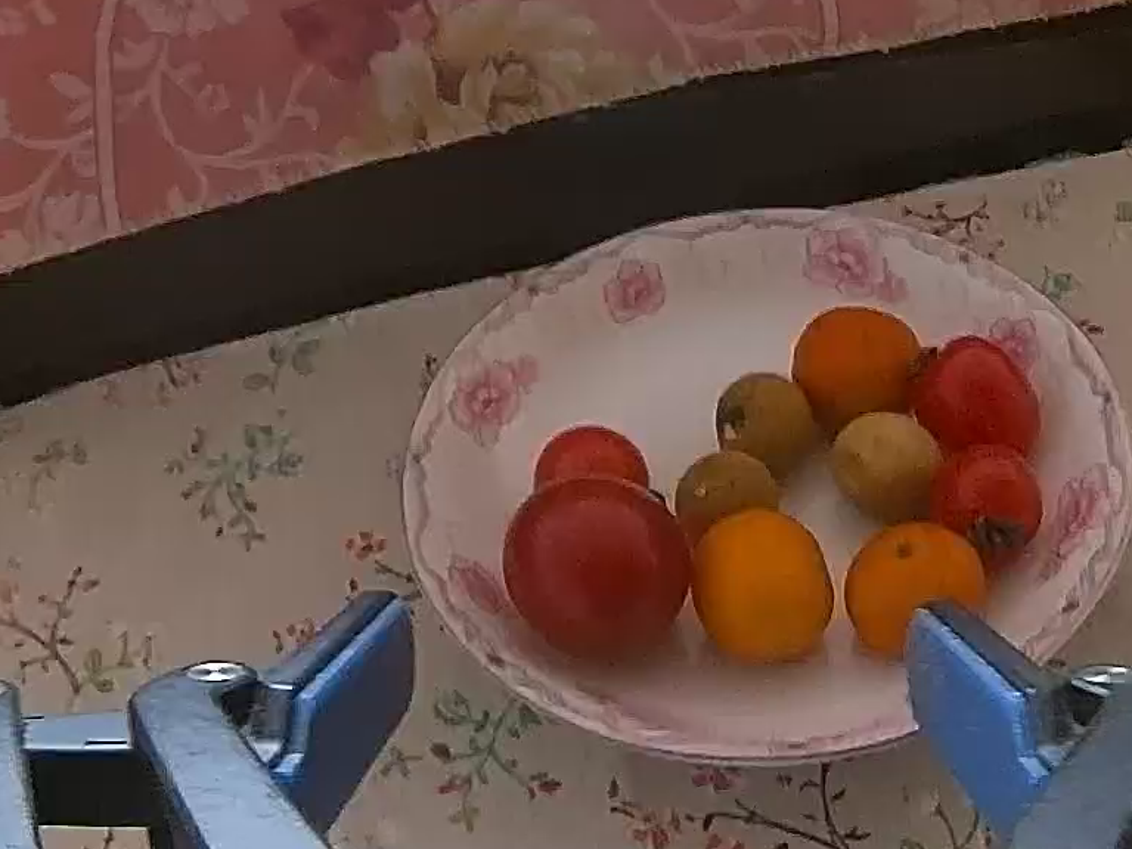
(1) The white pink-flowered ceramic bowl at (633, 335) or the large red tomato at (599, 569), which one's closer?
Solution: the large red tomato
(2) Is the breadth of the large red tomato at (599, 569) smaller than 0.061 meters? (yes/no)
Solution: yes
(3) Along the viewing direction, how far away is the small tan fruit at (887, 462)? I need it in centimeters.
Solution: about 26.8 centimeters
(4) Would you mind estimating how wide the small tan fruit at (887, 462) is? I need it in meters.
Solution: about 0.026 meters
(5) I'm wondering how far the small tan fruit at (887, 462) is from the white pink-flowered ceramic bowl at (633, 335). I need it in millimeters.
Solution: about 95 millimeters
